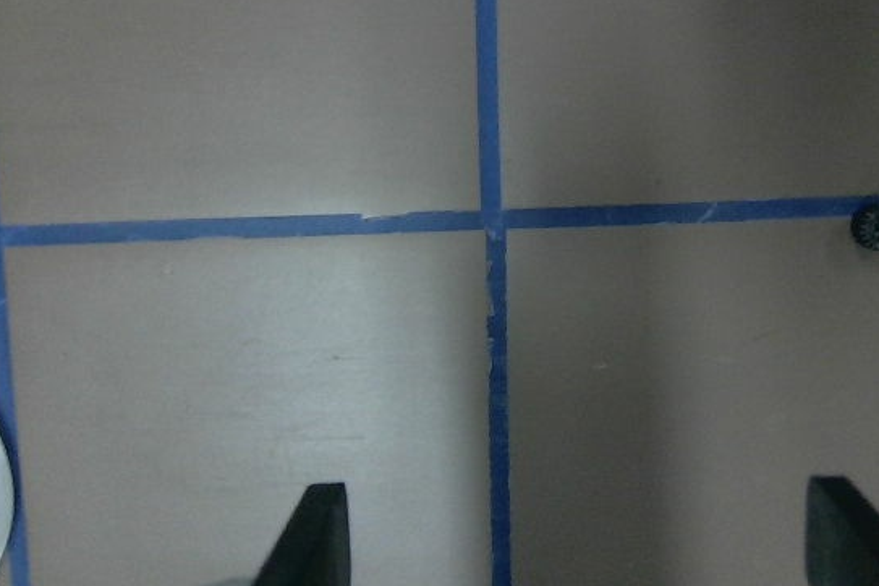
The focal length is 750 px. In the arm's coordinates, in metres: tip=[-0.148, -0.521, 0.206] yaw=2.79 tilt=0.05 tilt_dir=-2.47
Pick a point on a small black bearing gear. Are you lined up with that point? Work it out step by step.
Small black bearing gear: at (878, 224)
Where the gripper would land: (532, 314)
Gap right in the picture ~ 0.166 m
Gap up in the picture ~ 0.041 m
Picture right, in the arm's axes = (cos(yaw), sin(yaw)) = (cos(2.79), sin(2.79)) = (-0.939, 0.344)
Picture up, in the arm's axes = (-sin(yaw), cos(yaw)) = (-0.344, -0.939)
Move = gap right * picture right + gap up * picture up = 0.166 * (-0.939, 0.344) + 0.041 * (-0.344, -0.939) = (-0.170, 0.019) m
Goal = tip + move = (-0.148, -0.521) + (-0.170, 0.019) = (-0.318, -0.502) m
Distance to move = sqrt((-0.170)**2 + 0.019**2) = 0.171 m
Lined up (within 0.02 m)? 0.171 >= 0.02, so no
